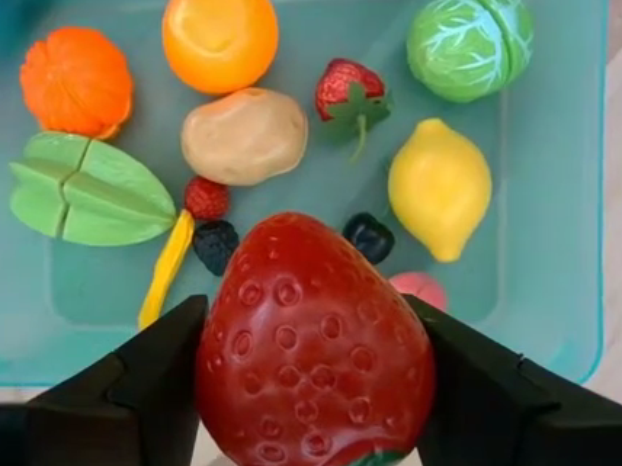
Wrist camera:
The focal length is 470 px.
Give your best guess for how wide the lemon is. (Unit: inches)
Answer: 1.8 inches.
How wide do my fingers need to spread to hold the potato, in inches?
Answer: 1.6 inches.
What is the direct line distance between the lemon seen at (439, 187) and the big red strawberry seen at (313, 352), in inches?
Answer: 5.9 inches.
Give an estimate of the overall length of the potato. (Unit: inches)
Answer: 2.3 inches.
In three-dimensional space, how far apart are the cabbage seen at (470, 38) and the potato seen at (244, 134), in inches?
Answer: 3.9 inches.
